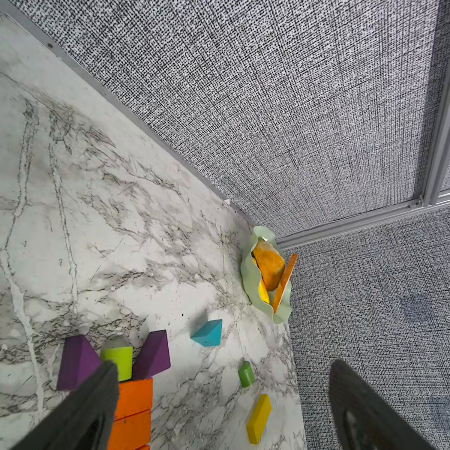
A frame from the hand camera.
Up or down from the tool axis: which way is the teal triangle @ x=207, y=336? Down
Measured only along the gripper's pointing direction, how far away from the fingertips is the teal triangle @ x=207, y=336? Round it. Approx. 21 cm
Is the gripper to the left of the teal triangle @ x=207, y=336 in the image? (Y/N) N
